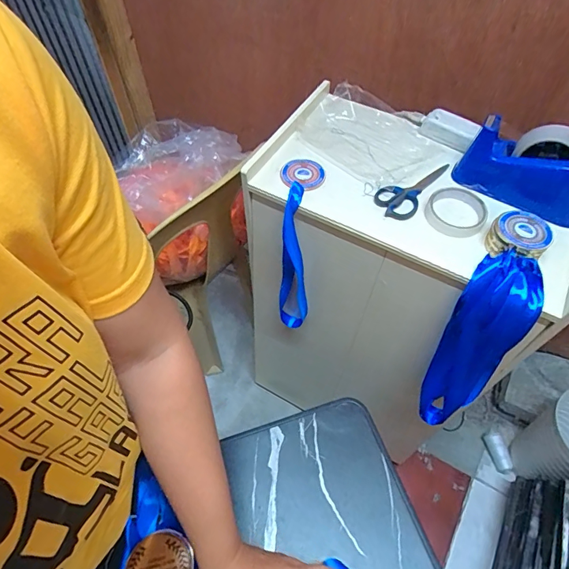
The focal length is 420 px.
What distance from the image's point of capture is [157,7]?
118.2 cm

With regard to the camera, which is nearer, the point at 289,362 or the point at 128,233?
the point at 128,233

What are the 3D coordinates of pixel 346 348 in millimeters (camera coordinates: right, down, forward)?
(138, 142, 938)

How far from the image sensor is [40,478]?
0.286 metres

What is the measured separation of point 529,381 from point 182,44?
147.4cm

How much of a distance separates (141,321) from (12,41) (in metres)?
0.203

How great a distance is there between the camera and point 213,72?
49.32 inches

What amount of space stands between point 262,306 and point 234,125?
660mm

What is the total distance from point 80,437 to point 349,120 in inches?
28.82

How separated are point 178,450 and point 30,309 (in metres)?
0.205

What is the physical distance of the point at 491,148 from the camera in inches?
26.52

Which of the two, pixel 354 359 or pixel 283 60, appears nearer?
pixel 354 359

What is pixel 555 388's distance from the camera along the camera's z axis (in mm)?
1292

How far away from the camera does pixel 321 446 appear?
0.588 m

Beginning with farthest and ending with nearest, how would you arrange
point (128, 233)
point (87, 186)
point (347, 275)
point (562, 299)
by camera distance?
point (347, 275)
point (562, 299)
point (128, 233)
point (87, 186)

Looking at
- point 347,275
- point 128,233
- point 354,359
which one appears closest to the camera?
point 128,233

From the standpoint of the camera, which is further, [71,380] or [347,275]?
[347,275]

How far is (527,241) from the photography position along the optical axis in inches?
23.63

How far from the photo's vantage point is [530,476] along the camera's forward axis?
1.121 m

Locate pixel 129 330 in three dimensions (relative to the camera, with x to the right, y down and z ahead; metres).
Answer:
(-0.126, 0.038, 0.341)

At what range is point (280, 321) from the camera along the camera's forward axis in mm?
959

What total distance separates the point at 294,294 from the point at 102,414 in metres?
0.570

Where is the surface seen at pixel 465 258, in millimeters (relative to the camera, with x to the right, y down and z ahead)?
(290, -42, 673)
